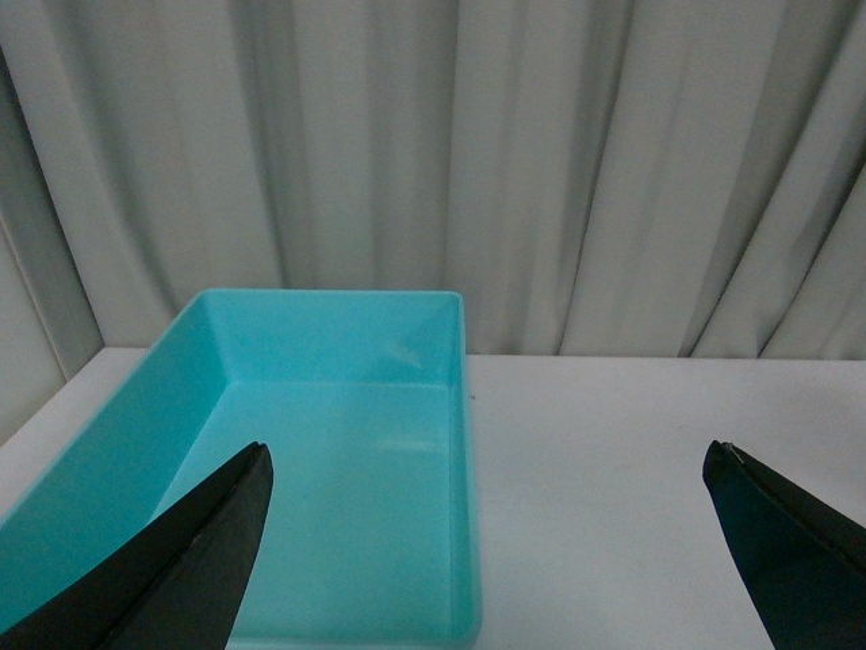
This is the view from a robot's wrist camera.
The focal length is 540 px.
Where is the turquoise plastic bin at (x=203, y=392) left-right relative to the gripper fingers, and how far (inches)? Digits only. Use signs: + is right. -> -8.5
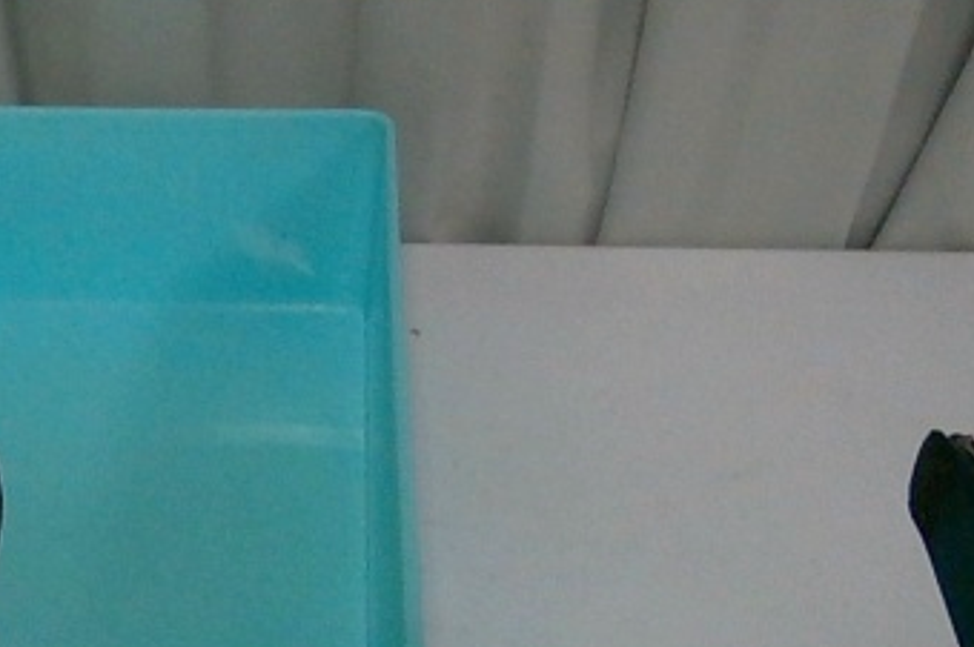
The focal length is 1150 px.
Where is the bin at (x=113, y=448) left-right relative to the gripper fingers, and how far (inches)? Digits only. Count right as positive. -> -3.9
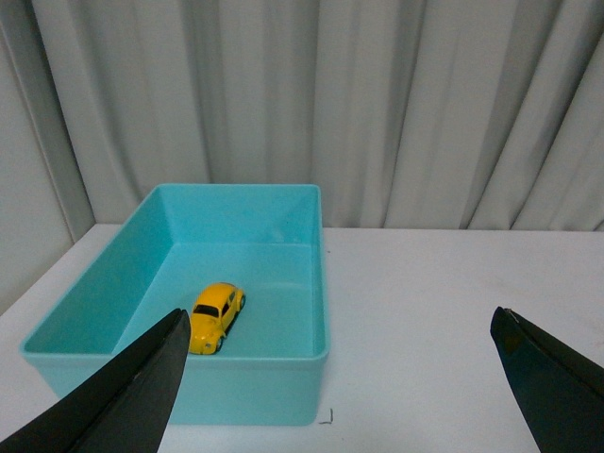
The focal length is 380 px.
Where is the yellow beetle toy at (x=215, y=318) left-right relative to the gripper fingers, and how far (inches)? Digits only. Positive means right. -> -3.8
